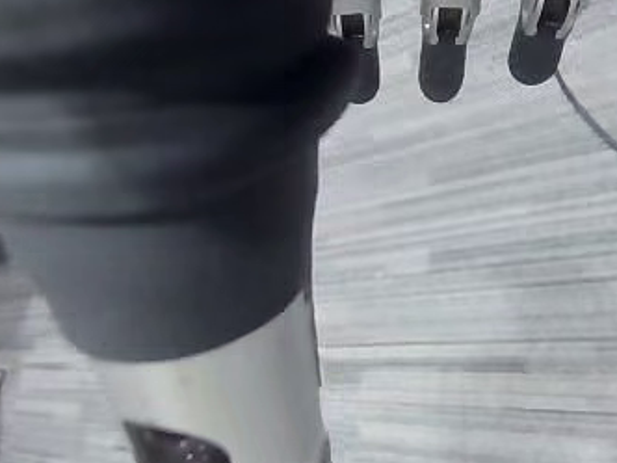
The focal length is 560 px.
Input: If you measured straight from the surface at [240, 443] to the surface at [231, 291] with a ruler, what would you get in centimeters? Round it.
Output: 2 cm.
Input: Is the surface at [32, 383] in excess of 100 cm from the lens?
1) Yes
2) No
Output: 1
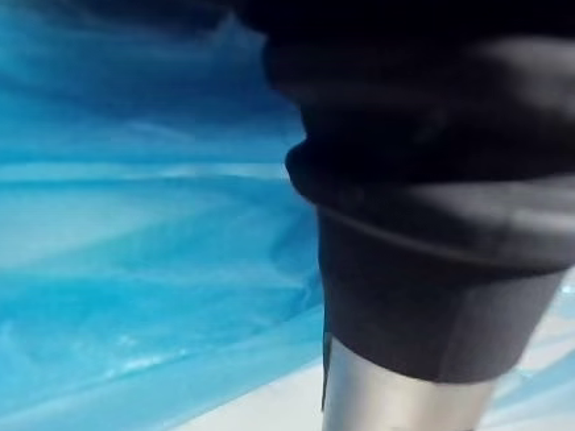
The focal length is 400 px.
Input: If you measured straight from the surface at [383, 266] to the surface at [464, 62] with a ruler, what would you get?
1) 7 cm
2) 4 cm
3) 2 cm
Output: 2
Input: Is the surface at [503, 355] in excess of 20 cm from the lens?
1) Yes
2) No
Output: 2
